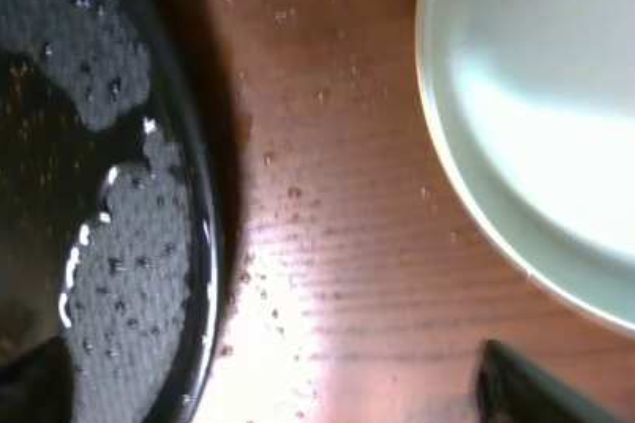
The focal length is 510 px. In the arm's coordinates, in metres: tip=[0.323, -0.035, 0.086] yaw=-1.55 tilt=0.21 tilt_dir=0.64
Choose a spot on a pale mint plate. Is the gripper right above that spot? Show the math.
Pale mint plate: at (621, 122)
Spot straight below the gripper: (303, 225)
Offset right in the image: about 0.098 m
Offset up in the image: about 0.041 m
Image right, in the arm's axes = (cos(yaw), sin(yaw)) = (cos(-1.55), sin(-1.55)) = (0.021, -1.000)
Image up, in the arm's axes = (-sin(yaw), cos(yaw)) = (1.000, 0.021)
Move = offset right * image right + offset up * image up = 0.098 * (0.021, -1.000) + 0.041 * (1.000, 0.021) = (0.043, -0.097) m
New position = tip + move = (0.323, -0.035) + (0.043, -0.097) = (0.366, -0.132) m
Length of the move = sqrt(0.043^2 + (-0.097)^2) = 0.106 m
Lined up (within 0.02 m)? 0.106 >= 0.02, so no
